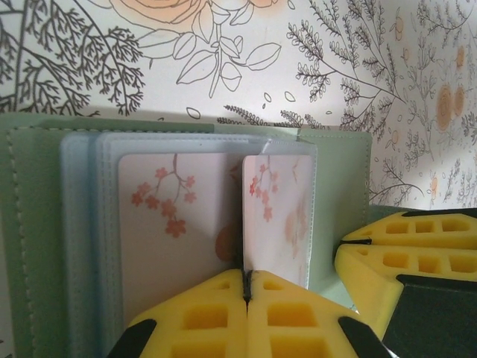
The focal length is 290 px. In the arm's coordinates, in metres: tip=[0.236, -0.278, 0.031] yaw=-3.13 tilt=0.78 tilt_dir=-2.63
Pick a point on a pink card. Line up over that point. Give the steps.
Pink card: pixel (181, 208)
Going straight down, the gripper lands at: (214, 269)
Gap right in the image ~ -0.018 m
Gap up in the image ~ 0.027 m
Image right, in the arm's axes = (cos(yaw), sin(yaw)) = (cos(-3.13), sin(-3.13)) = (-1.000, -0.012)
Image up, in the arm's axes = (-sin(yaw), cos(yaw)) = (0.012, -1.000)
Move = gap right * image right + gap up * image up = -0.018 * (-1.000, -0.012) + 0.027 * (0.012, -1.000) = (0.018, -0.027) m
New position = tip + move = (0.236, -0.278) + (0.018, -0.027) = (0.254, -0.305) m
Length of the move = sqrt(0.018**2 + (-0.027)**2) = 0.032 m
Lined up to begin with (within 0.02 m)? 0.032 >= 0.02, so no
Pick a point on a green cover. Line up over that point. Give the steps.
Green cover: pixel (30, 186)
Going straight down, the gripper lands at: (214, 269)
Gap right in the image ~ -0.054 m
Gap up in the image ~ 0.037 m
Image right, in the arm's axes = (cos(yaw), sin(yaw)) = (cos(-3.13), sin(-3.13)) = (-1.000, -0.012)
Image up, in the arm's axes = (-sin(yaw), cos(yaw)) = (0.012, -1.000)
Move = gap right * image right + gap up * image up = -0.054 * (-1.000, -0.012) + 0.037 * (0.012, -1.000) = (0.054, -0.036) m
New position = tip + move = (0.236, -0.278) + (0.054, -0.036) = (0.290, -0.314) m
Length of the move = sqrt(0.054**2 + (-0.036)**2) = 0.065 m
Lined up to begin with (within 0.02 m)? 0.065 >= 0.02, so no
